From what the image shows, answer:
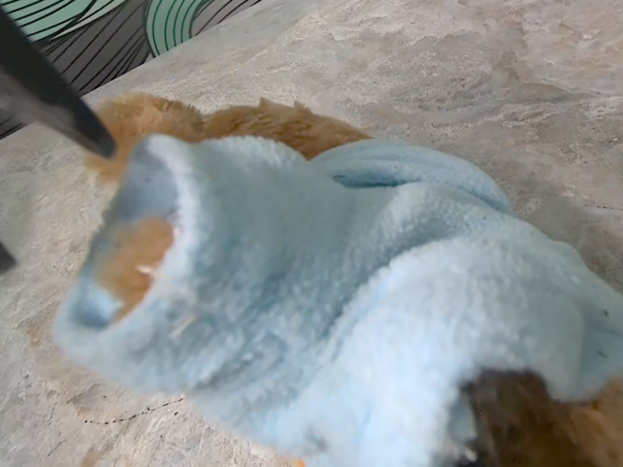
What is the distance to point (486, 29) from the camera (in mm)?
374

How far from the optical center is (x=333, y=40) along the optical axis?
1.535ft

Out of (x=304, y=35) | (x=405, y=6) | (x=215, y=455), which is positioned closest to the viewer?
(x=215, y=455)

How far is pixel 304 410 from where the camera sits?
8.4 centimetres

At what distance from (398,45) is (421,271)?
381 millimetres

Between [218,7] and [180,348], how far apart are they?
643 mm

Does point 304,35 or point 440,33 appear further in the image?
point 304,35

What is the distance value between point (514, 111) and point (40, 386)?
0.333 m

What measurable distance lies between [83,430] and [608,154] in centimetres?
32.4

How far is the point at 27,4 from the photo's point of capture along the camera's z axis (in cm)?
58.8

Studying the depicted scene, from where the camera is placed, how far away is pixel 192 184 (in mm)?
81

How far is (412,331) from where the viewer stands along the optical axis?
0.073 meters

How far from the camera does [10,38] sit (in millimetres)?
86

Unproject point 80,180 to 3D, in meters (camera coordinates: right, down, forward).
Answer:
(-0.195, -0.048, 0.480)

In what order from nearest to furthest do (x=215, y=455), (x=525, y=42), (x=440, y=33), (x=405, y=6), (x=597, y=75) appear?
1. (x=215, y=455)
2. (x=597, y=75)
3. (x=525, y=42)
4. (x=440, y=33)
5. (x=405, y=6)

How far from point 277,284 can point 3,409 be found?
1.026 feet

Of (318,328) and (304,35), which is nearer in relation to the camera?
(318,328)

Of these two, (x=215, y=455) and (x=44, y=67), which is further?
(x=215, y=455)

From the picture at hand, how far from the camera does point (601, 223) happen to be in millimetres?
224

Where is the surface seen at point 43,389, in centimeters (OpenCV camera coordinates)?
(-14.6, 8.1, 33.2)

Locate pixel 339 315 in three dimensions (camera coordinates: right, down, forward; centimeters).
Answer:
(0.6, 1.3, 8.3)

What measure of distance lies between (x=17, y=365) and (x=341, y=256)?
33.1 cm

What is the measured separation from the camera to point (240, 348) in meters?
0.083
